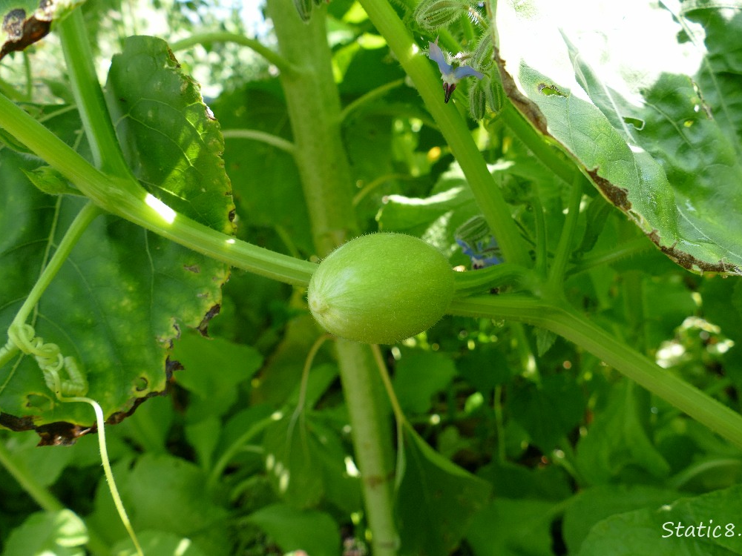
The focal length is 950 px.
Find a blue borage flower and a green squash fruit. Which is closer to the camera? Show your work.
Blue borage flower: at (450, 70), depth ≈ 41.3 cm
Green squash fruit: at (381, 289), depth ≈ 37.4 cm
Compare the depths: 37.4 < 41.3
Closer: green squash fruit
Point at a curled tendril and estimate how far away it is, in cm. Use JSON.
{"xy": [50, 362], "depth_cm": 44.0}
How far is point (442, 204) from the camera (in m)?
0.55
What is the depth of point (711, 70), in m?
0.46
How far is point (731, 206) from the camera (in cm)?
43.1
